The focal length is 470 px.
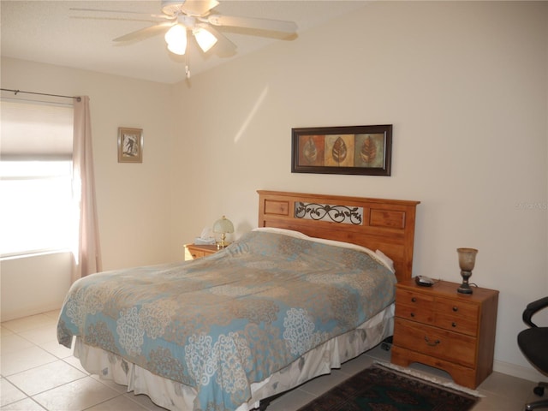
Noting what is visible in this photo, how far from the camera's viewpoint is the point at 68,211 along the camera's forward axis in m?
4.94

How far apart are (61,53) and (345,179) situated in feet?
9.60

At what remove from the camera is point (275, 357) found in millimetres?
2559

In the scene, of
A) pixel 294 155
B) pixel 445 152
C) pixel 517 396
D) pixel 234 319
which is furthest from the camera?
pixel 294 155

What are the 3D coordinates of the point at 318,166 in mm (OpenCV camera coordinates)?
(427, -370, 4445)

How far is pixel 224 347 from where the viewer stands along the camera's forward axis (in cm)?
235

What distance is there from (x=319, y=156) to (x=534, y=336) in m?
2.33

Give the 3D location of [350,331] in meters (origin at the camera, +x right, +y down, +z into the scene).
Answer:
(0.54, 0.88, 3.28)

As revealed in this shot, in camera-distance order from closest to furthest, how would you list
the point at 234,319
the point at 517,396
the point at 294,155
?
the point at 234,319
the point at 517,396
the point at 294,155

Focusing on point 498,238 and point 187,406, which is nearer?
point 187,406

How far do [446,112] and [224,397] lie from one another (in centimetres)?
266

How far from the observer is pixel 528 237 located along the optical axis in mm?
3295

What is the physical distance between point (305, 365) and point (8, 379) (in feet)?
6.74

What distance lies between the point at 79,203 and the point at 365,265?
3.01 metres

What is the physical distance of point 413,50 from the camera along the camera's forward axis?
12.5 ft

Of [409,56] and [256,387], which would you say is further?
[409,56]

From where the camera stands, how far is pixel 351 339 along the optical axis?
332 cm

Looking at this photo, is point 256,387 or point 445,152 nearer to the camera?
point 256,387

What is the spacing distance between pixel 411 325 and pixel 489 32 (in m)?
2.21

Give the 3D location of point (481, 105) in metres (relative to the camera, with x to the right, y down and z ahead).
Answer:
(1.54, -0.74, 3.47)

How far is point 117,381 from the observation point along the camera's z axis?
3.01 metres

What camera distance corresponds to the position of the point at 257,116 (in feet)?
16.3

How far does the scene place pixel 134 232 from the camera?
5555 mm
